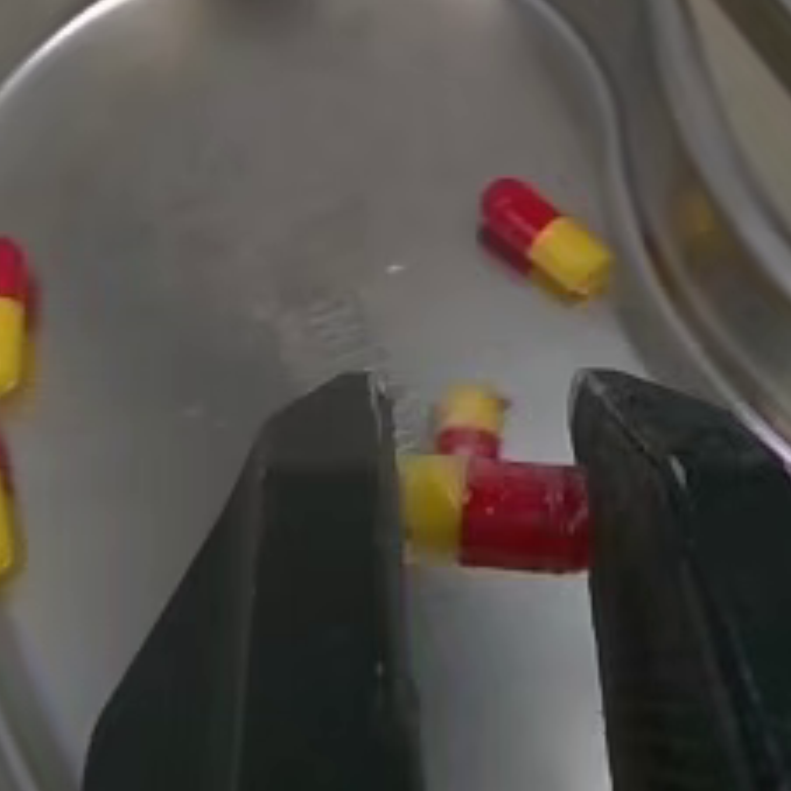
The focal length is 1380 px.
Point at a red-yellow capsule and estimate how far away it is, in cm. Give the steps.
Pixel: (523, 225)
Edge pixels: (484, 196), (600, 287)
Apparent size = √((600 - 484)² + (287 - 196)²) = 147 px
Physical size ≈ 1.9 cm
Distance from the camera = focal length · physical size / apparent size = 1380 · 1.9 / 147 = 17.8 cm
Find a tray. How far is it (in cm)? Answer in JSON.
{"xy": [236, 61], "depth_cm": 20.1}
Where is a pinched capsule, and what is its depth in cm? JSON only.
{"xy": [484, 512], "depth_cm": 10.5}
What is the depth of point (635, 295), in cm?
17.8
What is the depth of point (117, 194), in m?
0.191
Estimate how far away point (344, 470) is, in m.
0.080
